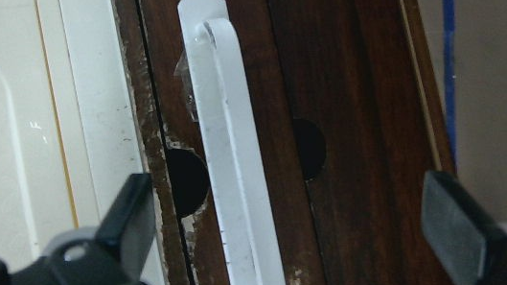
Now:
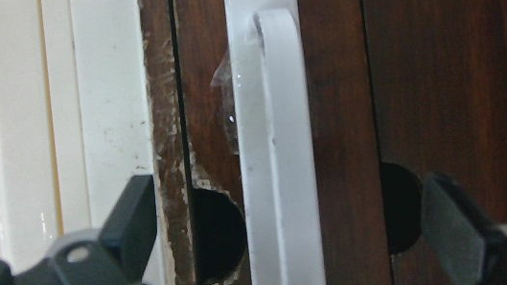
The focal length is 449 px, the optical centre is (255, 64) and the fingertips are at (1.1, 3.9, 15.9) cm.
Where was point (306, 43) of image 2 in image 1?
[239, 41]
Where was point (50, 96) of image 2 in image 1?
[53, 92]
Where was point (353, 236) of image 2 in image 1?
[280, 171]
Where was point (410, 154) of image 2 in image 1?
[311, 112]
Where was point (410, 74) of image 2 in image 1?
[305, 58]
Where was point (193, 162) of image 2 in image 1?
[166, 130]
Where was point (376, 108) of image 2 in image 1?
[286, 83]
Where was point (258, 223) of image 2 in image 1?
[217, 167]
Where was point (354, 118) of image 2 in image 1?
[272, 90]
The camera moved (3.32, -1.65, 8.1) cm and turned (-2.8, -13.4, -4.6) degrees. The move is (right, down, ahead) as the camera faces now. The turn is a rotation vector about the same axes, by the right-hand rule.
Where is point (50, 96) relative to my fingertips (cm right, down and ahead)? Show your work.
In image 1: (53, 92)
Lens distortion: small
Without the rotation = (53, 92) rotated by (2.8, 13.4, 4.6) degrees = (169, 58)
Shift in x = 169 − 50 = 119 px
Pixels from centre = 169 − 255 = -86 px
Depth = (focal length × move right − pixels from centre × move ahead) ÷ shift = (449 × 3.32 − (-86) × 8.1) ÷ 119 = (1490.68 − (-696.6)) ÷ 119 = 2187.28 ÷ 119 = 18.4 cm
Right of the camera = (x − centre x) × depth ÷ focal length = (50 − 255) × 18.4 ÷ 449 = -8.4 cm
Down from the camera = (y − centre y) × depth ÷ focal length = (96 − 64) × 18.4 ÷ 449 = 1.3 cm
Offset = (right, down, depth) − fingertips = (-8.4, 1.3, 18.4) − (1.1, 3.9, 15.9) = (-9.5, -2.6, 2.5) cm
Would the fingertips close on that exact spot? no
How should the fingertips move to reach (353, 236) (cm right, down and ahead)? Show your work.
In image 1: (280, 171)
Lens distortion: small
Without the rotation = (280, 171) rotated by (2.8, 13.4, 4.6) degrees = (380, 158)
Shift in y = 158 − 236 = -78 px
Pixels from centre = 158 − 64 = 94 px
Depth = (focal length × move down − pixels from centre × move ahead) ÷ shift = (449 × (-1.65) − 94 × 8.1) ÷ (-78) = (-740.85 − 761.4) ÷ (-78) = -1502.25 ÷ (-78) = 19.3 cm
Right of the camera = (x − centre x) × depth ÷ focal length = (353 − 255) × 19.3 ÷ 449 = 4.2 cm
Down from the camera = (y − centre y) × depth ÷ focal length = (236 − 64) × 19.3 ÷ 449 = 7.4 cm
Offset = (right, down, depth) − fingertips = (4.2, 7.4, 19.3) − (1.1, 3.9, 15.9) = (3.1, 3.5, 3.4) cm
Would the fingertips close on that exact spot? no
